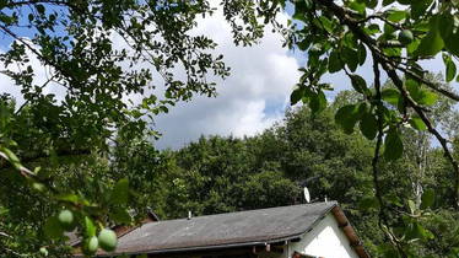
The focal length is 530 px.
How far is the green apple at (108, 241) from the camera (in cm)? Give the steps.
Endpoints: (107, 228), (107, 251)
Actual size ~ 4.2 cm
Size in the image = 251 - 228 = 23 px
Distance = focal length * actual size / size in the image = 530 * 4.2 / 23 = 96.8 cm
